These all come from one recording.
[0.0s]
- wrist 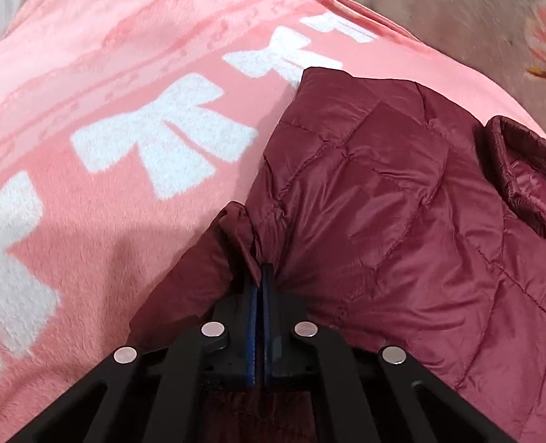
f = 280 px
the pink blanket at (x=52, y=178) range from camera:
4.8 in
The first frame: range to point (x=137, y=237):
4.8 in
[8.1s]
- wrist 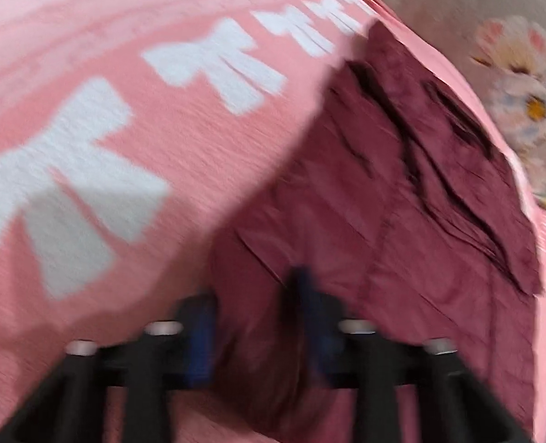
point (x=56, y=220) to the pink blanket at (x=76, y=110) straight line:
2.5 in
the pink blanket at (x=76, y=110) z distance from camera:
4.6 in
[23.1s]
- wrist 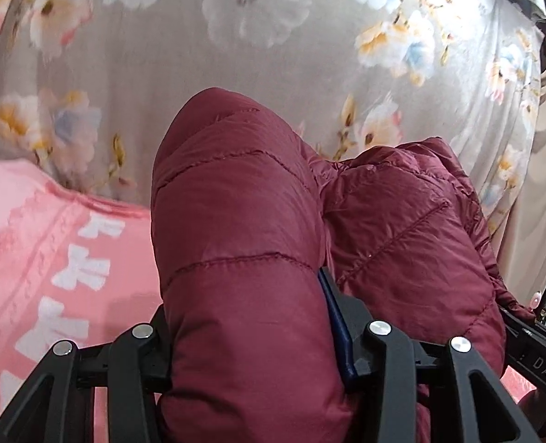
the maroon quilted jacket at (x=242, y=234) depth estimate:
3.9 in
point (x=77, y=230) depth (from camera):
18.1 in
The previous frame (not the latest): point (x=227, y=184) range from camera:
5.8 in
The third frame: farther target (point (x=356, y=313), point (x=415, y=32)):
point (x=415, y=32)
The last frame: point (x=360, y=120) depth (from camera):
25.2 in
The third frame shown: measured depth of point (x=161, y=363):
2.8 in
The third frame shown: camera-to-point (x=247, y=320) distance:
3.1 in
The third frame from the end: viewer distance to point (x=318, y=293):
4.3 in
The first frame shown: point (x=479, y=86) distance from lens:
11.1 in
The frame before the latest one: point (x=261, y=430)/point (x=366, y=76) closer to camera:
point (x=261, y=430)
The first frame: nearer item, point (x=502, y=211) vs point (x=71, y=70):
point (x=502, y=211)
